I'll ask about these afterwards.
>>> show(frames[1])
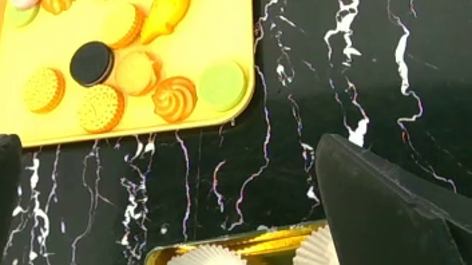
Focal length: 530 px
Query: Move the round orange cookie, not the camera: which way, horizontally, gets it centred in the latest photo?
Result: right
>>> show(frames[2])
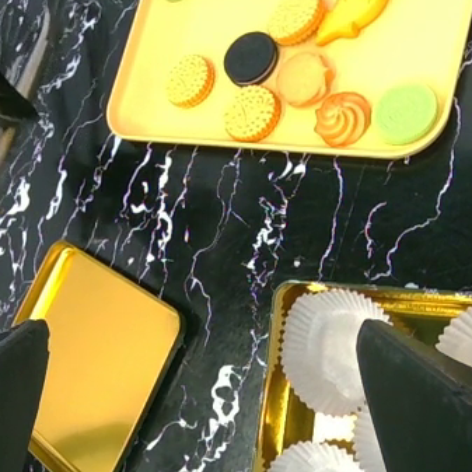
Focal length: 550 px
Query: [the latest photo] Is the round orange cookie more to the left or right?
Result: right
